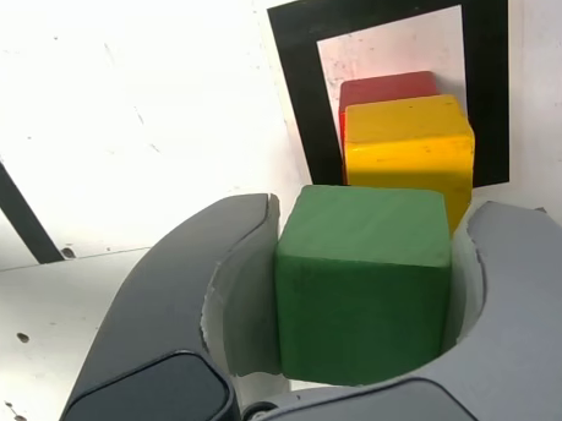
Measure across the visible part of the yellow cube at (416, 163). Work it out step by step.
Physical size ≈ 3.9 cm
Opposite edges: (345, 163), (473, 163)
Size in the image = 473 − 345 = 128 px
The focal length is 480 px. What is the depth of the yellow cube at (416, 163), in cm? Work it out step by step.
Depth = focal length × physical size ÷ size in the image = 480 × 3.9 ÷ 128 = 14.6 cm
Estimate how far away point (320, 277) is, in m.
0.11
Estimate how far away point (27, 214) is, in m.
0.29
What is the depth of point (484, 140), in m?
0.23
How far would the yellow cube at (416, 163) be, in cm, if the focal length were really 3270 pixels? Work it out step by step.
Depth = focal length × physical size ÷ size in the image = 3270 × 3.9 ÷ 128 = 99.6 cm
